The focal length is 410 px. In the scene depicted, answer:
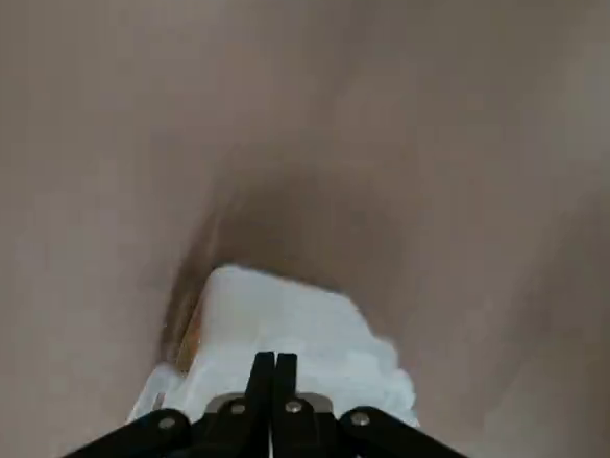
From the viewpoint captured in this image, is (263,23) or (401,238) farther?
(401,238)

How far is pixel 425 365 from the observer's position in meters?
0.425

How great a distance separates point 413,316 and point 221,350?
225 mm

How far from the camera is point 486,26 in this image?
28.9 cm

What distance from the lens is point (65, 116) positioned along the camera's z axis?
0.846 feet

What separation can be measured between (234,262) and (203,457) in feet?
0.822

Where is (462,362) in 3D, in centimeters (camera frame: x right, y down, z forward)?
(17.0, 14.4, 43.5)

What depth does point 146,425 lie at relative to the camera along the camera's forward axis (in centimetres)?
10.0

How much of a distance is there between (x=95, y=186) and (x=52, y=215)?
0.038 metres

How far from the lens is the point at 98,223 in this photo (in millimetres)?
292

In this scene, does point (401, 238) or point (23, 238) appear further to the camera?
point (401, 238)

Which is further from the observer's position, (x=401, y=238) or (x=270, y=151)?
(x=401, y=238)

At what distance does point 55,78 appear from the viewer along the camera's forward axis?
24.8 centimetres

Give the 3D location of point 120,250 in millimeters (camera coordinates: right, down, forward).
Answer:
(-140, 17, 304)

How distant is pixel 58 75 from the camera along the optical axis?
0.248 m

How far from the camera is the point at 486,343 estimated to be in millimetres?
429

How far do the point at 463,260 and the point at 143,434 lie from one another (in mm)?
335

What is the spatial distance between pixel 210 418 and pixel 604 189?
16.29 inches

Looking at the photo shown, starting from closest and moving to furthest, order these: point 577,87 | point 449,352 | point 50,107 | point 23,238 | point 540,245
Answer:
1. point 50,107
2. point 23,238
3. point 577,87
4. point 540,245
5. point 449,352

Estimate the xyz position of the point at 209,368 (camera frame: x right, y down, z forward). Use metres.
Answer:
(-0.051, 0.074, 0.213)

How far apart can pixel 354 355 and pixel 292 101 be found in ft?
0.588

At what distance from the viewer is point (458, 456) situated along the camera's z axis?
8.7 cm

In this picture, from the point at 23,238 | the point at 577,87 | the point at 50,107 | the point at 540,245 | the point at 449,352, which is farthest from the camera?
the point at 449,352
